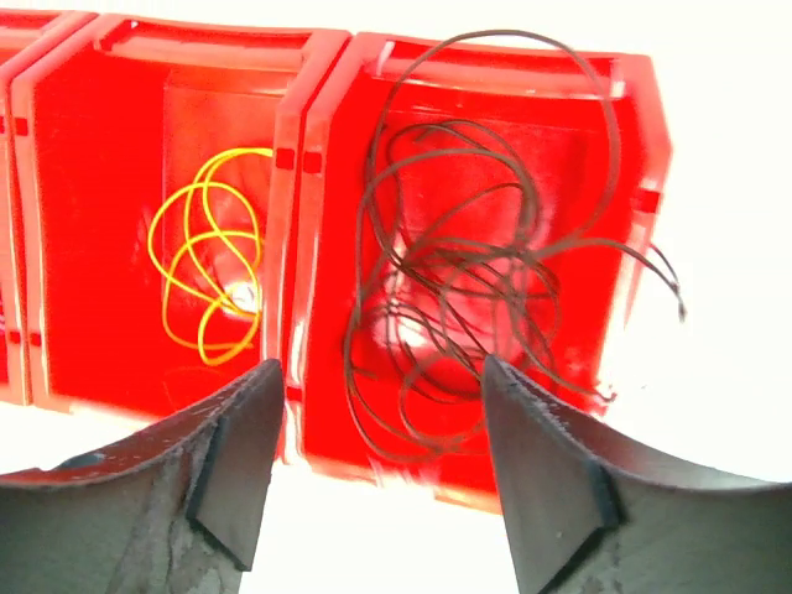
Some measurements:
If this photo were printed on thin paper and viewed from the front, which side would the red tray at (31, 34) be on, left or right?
Left.
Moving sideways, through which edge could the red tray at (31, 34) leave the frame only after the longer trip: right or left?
Right.
